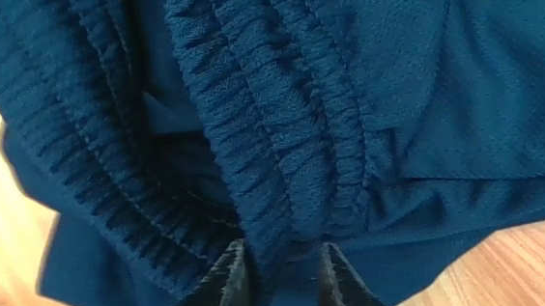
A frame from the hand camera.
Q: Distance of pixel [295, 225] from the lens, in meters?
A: Around 0.170 m.
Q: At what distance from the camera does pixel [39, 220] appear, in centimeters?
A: 25.7 cm or so.
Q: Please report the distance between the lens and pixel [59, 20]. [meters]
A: Maybe 0.178 m.
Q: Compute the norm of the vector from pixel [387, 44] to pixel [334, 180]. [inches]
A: Just about 1.6 in.
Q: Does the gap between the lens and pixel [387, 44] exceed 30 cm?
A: no
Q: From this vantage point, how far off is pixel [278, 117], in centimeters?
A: Roughly 16.6 cm.
